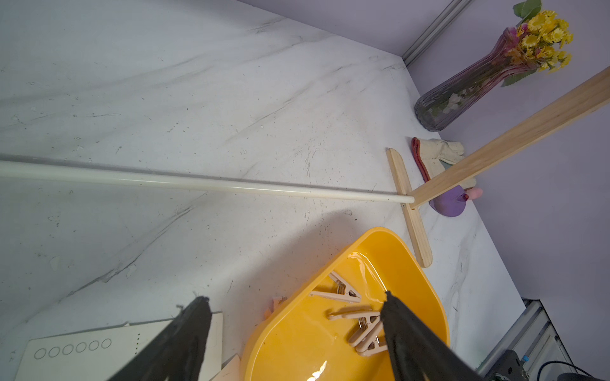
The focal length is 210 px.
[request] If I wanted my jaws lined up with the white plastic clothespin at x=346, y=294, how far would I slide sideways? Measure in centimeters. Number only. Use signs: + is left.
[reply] -6
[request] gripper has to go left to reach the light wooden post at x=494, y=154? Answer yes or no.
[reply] No.
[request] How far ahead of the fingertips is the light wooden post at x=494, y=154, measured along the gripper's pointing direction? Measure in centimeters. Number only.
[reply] 22
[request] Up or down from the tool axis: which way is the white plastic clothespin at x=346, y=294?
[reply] down
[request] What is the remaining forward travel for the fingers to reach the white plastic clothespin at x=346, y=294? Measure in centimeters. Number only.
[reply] 13
